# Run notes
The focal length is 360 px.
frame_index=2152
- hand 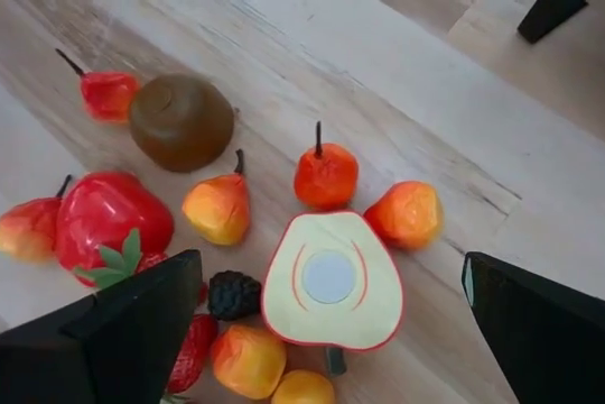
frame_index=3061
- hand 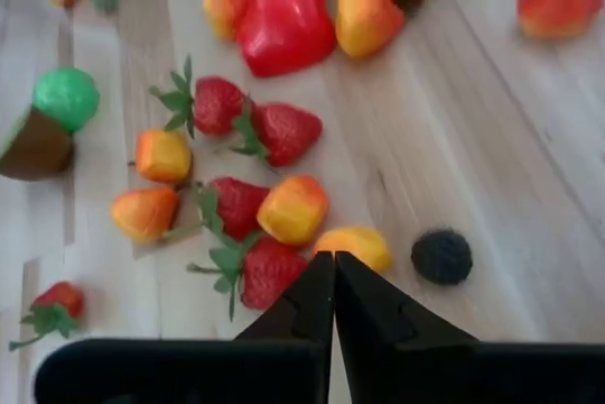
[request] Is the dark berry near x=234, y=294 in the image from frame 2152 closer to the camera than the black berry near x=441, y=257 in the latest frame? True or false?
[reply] false
